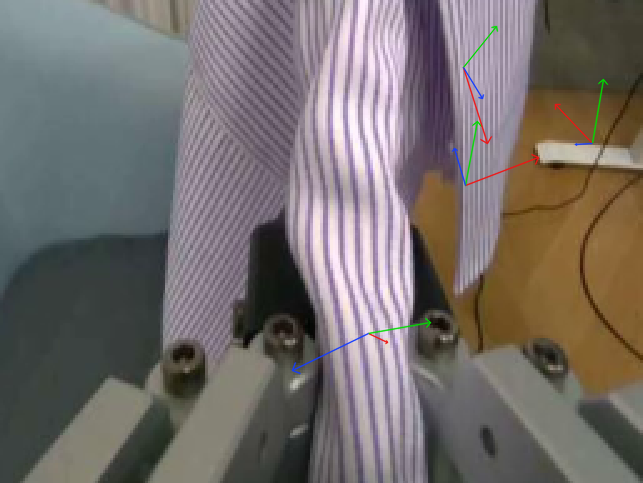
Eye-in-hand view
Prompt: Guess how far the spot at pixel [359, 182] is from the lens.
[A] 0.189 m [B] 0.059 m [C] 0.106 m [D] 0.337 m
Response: C

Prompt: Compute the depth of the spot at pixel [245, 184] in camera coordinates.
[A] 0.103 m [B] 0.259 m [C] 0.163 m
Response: C

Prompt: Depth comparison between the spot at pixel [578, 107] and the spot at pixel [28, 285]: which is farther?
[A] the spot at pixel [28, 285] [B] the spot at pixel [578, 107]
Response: B

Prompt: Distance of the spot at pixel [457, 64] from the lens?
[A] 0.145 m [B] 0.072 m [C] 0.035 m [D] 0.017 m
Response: A

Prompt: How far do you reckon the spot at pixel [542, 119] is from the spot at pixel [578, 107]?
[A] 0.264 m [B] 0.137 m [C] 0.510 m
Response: B

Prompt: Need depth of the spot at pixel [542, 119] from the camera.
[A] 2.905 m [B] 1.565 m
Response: B

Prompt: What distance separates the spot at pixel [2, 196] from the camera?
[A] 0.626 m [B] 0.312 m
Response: A

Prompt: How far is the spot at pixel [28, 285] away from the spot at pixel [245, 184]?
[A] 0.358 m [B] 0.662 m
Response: B

